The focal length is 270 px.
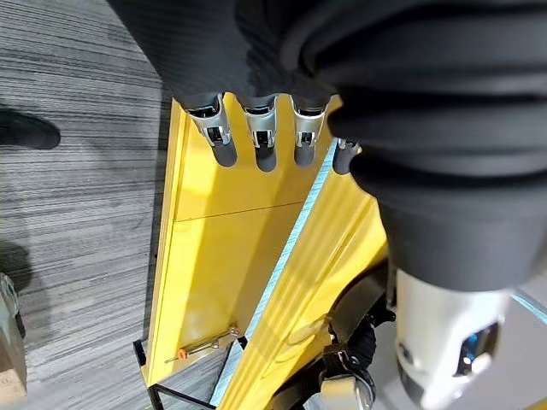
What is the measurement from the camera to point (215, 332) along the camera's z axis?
42.98 inches

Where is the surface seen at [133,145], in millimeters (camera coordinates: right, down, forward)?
(-377, -193, 696)

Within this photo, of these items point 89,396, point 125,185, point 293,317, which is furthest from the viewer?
point 89,396

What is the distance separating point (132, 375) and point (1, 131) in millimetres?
1198

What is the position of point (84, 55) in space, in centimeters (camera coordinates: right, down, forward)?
(-39.2, -33.2, 53.8)

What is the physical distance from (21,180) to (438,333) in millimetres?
808

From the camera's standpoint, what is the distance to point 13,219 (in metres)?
0.620

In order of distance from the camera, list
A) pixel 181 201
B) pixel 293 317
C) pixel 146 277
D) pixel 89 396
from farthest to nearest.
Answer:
pixel 89 396
pixel 146 277
pixel 181 201
pixel 293 317

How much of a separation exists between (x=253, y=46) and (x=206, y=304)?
951mm

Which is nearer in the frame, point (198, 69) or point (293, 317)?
point (198, 69)

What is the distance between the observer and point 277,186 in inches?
31.45

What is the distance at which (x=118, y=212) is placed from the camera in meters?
0.772

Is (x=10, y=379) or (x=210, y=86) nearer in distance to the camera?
(x=210, y=86)

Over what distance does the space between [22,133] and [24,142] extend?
1.9 cm

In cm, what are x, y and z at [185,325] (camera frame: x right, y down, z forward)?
(-31.9, 36.1, 91.6)

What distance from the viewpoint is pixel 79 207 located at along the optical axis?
0.697 metres

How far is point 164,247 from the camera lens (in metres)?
0.657

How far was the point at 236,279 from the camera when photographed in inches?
37.77

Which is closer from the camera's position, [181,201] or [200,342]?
[181,201]

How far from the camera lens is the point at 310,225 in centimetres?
25.1

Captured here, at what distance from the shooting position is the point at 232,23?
0.065 meters

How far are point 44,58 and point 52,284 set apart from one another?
23.32 inches
